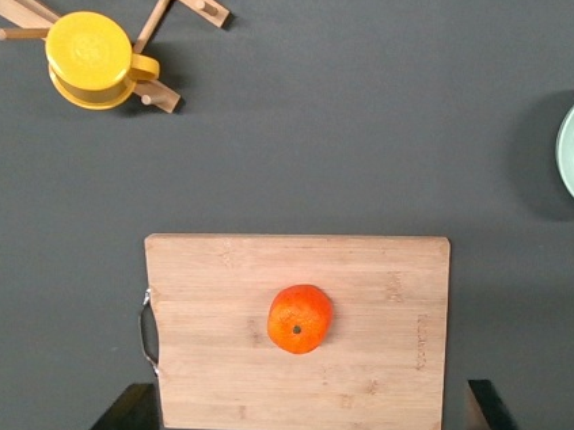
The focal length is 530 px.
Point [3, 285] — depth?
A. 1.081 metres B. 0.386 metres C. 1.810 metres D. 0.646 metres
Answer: D.
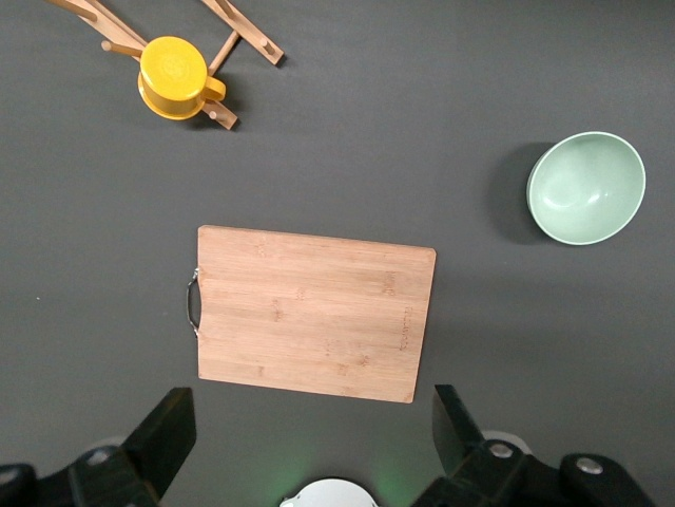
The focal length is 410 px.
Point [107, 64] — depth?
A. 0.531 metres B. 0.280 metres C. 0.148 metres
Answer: A.
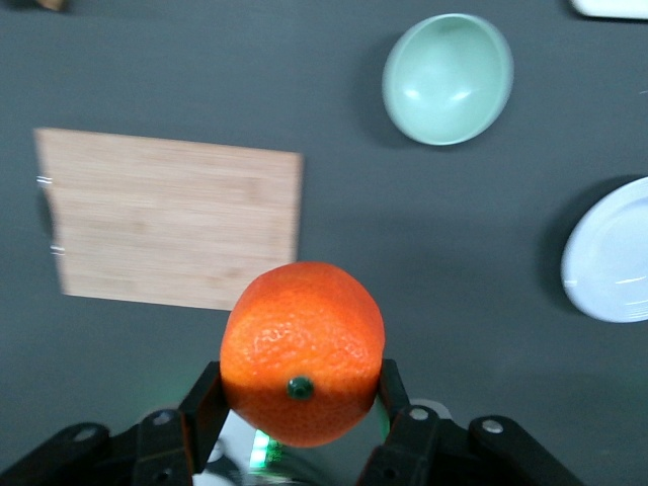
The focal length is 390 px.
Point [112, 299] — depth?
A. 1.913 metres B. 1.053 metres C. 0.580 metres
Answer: C.
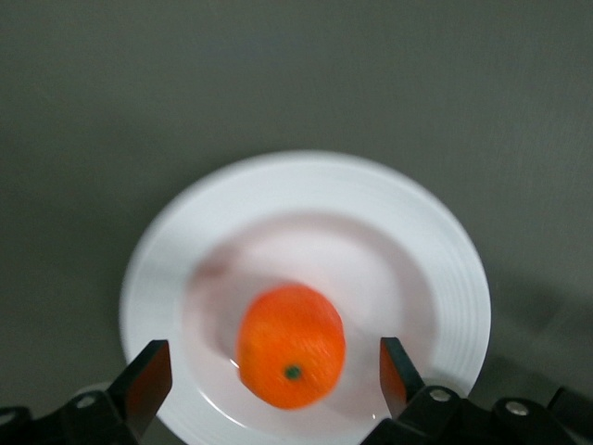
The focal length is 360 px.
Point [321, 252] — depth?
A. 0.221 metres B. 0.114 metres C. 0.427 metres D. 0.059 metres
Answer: A.
